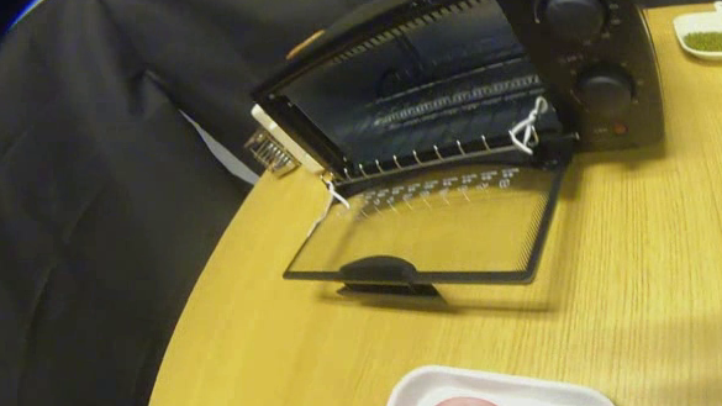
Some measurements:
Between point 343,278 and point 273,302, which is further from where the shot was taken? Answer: Point 273,302 is more distant.
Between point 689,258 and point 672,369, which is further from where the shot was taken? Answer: Point 689,258 is more distant.
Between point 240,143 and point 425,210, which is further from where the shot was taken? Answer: Point 240,143 is more distant.
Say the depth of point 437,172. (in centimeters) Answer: Around 35 cm.
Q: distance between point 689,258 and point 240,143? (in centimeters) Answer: Best guess: 123 cm.
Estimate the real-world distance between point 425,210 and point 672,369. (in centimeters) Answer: It comes to 26 cm.
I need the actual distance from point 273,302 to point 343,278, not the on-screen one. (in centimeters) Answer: My estimate is 20 cm.
